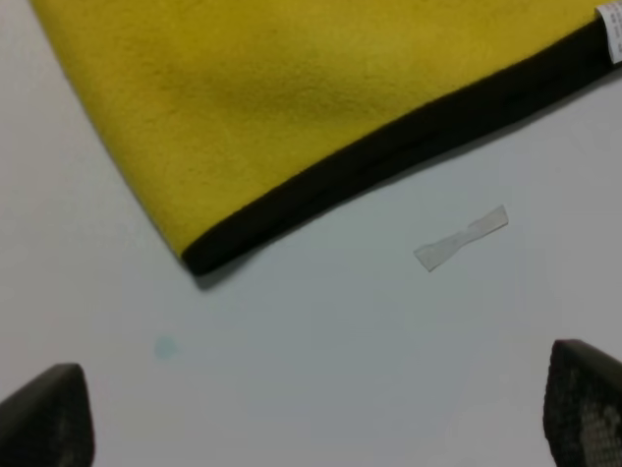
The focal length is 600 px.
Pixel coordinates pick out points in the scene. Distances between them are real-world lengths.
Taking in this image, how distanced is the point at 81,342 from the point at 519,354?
15.7cm

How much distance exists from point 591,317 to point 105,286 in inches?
6.97

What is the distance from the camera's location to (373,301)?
0.217 metres

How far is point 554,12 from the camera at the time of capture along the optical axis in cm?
21.8

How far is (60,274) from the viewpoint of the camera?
0.206m

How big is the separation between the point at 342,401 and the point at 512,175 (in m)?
0.104

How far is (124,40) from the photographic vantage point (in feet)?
0.691

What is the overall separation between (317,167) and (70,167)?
0.085m

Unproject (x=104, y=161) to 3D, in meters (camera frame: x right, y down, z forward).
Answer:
(-0.071, -0.025, 0.209)

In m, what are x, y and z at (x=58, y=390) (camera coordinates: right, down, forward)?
(-0.044, 0.027, 0.105)

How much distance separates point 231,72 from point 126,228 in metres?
0.067

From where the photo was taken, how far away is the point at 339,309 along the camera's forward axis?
0.216m

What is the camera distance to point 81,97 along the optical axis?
8.20 inches

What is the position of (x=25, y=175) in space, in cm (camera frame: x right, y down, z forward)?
(-9.7, -2.0, 20.6)

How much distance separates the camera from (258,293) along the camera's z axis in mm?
213

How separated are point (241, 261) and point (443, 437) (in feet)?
0.320

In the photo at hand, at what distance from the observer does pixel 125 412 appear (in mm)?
208

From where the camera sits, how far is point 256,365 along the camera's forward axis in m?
0.213
